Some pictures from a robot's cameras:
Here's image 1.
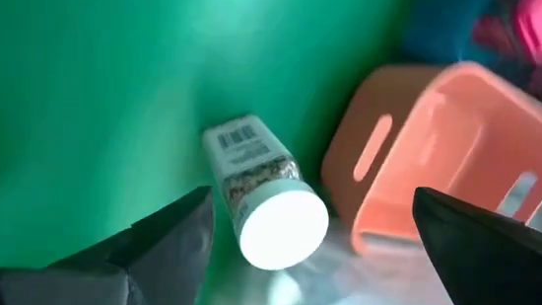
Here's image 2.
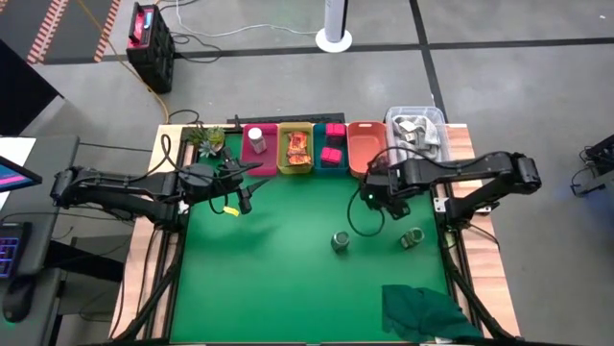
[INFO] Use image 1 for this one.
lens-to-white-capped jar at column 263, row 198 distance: 14 centimeters
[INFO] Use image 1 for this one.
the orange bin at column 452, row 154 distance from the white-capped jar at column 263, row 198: 26 centimeters
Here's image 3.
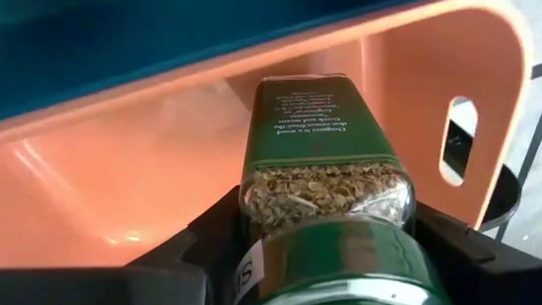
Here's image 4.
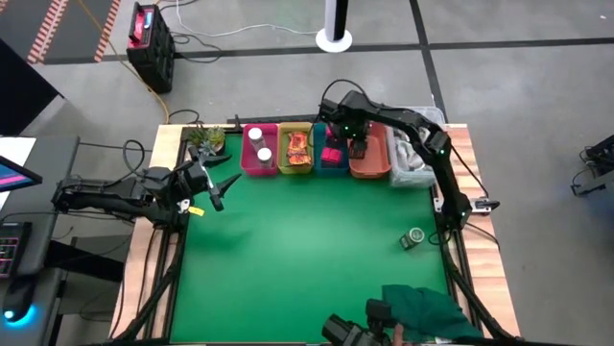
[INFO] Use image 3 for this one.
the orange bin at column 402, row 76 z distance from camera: 15 centimeters
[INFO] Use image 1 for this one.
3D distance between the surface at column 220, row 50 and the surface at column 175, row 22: 3 centimeters
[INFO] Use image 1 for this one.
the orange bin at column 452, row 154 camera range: 32 centimeters
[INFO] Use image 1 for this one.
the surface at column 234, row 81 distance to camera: 22 centimeters
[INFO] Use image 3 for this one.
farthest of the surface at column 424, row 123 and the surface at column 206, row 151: the surface at column 206, row 151
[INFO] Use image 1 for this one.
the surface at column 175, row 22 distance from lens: 19 centimeters
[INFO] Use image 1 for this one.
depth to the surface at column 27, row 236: 21 centimeters
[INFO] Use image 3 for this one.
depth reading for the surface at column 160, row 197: 19 centimeters
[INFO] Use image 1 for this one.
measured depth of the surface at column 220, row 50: 21 centimeters
